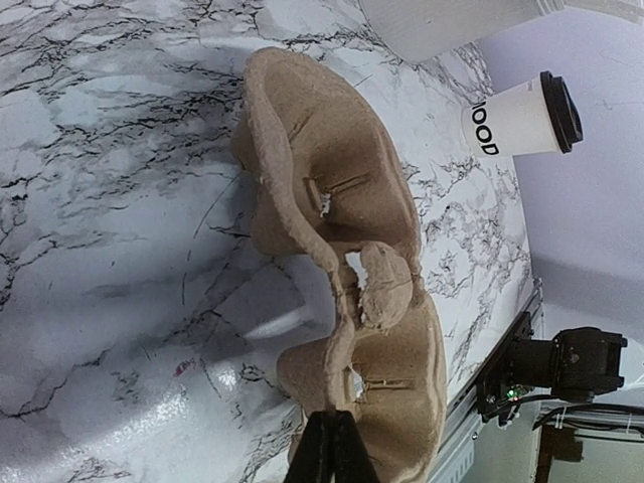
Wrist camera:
[request] Out of point 427,229 and point 253,456, which one is the farther away?
[reply] Checking point 427,229 against point 253,456, the farther from the camera turns out to be point 427,229.
[request] How far does point 348,427 lie from the point of view of this shot?
[reply] The z-distance from the camera to point 348,427 is 8.0 centimeters.
[request] quick q: point 273,49 under 7.1 centimeters from the cam?
[reply] No
[request] In this image, which is closer: point 557,41 or point 363,412?
[reply] Of point 363,412 and point 557,41, the one nearer the lens is point 363,412.
[request] Could you estimate how far point 557,70 is from the camera?
[reply] The range from the camera to point 557,70 is 41.8 centimeters.
